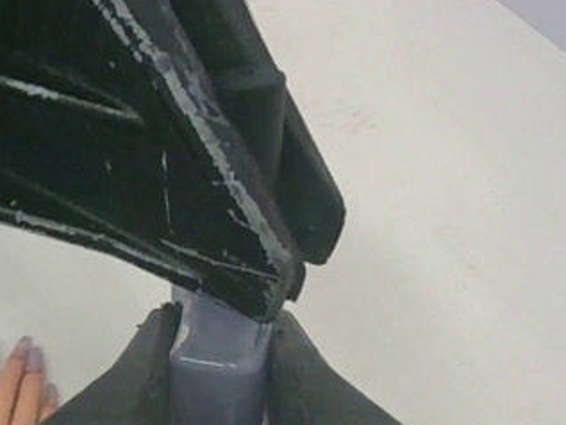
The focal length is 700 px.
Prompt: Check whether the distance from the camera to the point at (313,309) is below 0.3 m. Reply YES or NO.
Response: NO

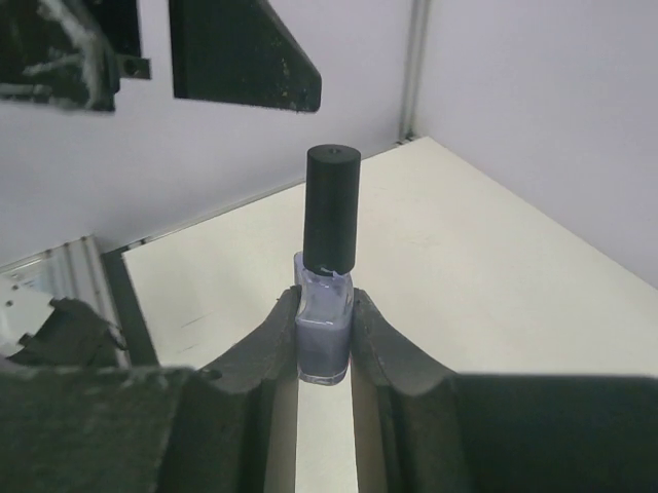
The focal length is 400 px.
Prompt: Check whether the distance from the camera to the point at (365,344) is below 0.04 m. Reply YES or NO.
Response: NO

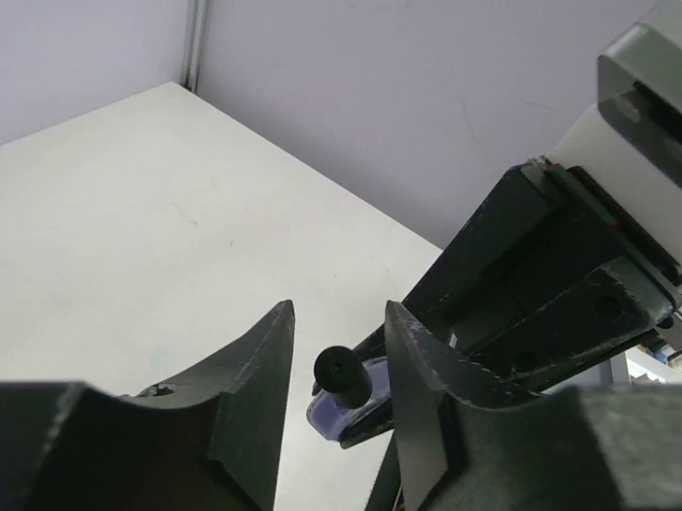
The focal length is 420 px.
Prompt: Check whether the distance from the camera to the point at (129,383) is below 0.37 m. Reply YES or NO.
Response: NO

